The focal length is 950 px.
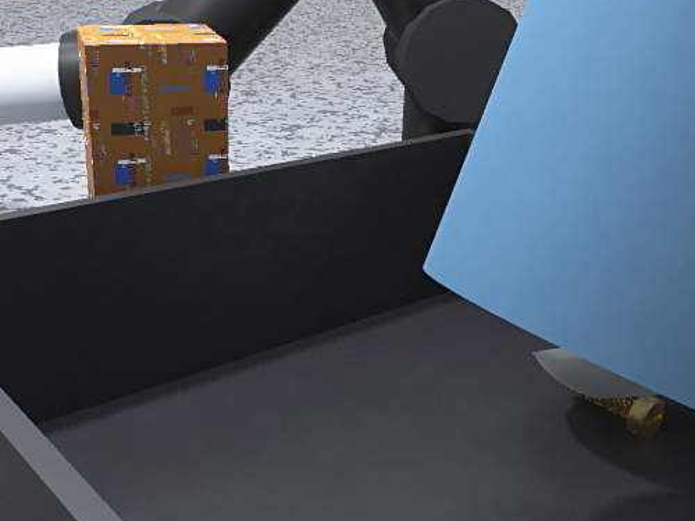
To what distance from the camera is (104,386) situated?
1.737ft

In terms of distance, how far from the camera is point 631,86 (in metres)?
0.271

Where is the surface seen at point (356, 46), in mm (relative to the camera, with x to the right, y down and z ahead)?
(16, -387, 1719)

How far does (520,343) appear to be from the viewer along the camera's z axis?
2.024 ft

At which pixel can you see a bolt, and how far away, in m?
(635, 413), 0.507 m

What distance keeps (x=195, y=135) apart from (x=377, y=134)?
1.988 feet

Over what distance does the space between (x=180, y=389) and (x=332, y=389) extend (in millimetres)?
88

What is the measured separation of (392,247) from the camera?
0.640m

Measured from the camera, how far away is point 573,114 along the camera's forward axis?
28.4 centimetres

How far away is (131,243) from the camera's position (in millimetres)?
512

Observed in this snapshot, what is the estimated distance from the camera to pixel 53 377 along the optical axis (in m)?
0.507

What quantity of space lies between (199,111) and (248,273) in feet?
0.327

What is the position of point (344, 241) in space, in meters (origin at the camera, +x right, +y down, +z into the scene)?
(-0.002, -0.012, 0.610)

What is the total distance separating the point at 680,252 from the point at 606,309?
0.025 meters

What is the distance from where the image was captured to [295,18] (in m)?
2.033
